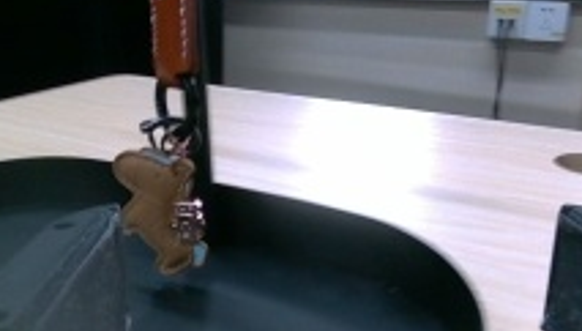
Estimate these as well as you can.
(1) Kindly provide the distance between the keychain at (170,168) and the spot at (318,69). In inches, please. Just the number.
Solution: 58.7
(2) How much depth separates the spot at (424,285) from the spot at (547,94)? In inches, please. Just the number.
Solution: 44.8
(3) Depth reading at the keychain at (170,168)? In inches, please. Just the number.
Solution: 9.2
